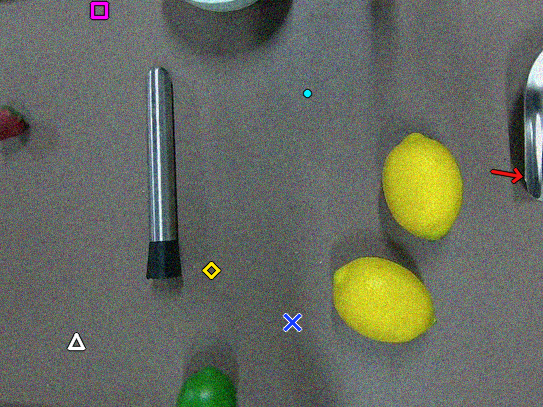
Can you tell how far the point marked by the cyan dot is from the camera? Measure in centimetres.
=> About 41.8 cm
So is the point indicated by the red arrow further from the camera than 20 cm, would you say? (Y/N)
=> Y
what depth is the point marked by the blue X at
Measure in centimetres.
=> About 40.7 cm
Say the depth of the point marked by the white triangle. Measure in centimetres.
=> About 43.2 cm
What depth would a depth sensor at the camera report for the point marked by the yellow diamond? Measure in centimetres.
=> About 41.9 cm
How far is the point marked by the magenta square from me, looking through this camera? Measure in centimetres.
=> About 45.0 cm
